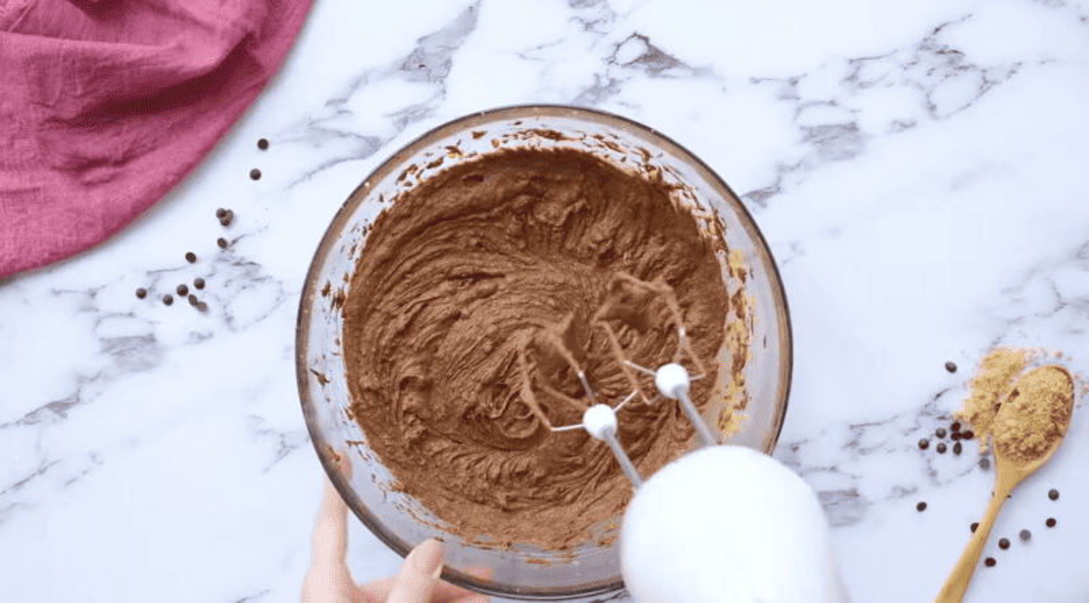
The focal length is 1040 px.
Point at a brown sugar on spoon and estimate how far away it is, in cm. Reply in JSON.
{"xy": [1033, 415], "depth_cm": 52.6}
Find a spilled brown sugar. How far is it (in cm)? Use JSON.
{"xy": [991, 389], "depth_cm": 53.7}
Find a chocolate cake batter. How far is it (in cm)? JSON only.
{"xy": [501, 298], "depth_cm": 50.0}
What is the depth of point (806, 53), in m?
0.545
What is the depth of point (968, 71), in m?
0.547
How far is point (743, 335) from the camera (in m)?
0.490
